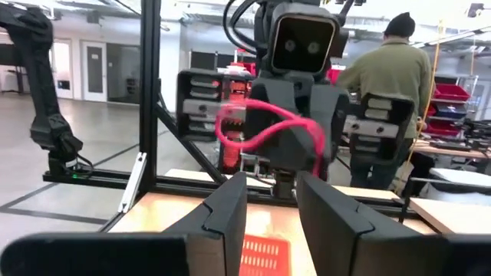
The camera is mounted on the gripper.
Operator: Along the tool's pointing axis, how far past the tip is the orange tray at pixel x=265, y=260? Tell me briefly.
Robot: About 21.9 cm, forward only.
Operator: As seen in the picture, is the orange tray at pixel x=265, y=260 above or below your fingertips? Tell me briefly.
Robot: In the picture, the orange tray at pixel x=265, y=260 is below the fingertips.
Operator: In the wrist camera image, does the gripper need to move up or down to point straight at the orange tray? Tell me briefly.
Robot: Needs to go down.
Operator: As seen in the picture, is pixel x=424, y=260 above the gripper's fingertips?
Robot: No.
